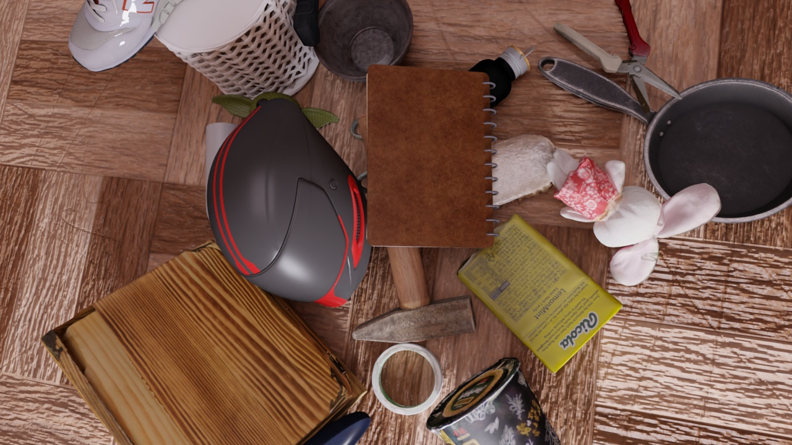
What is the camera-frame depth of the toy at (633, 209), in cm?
68.8
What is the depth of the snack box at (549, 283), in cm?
73.3
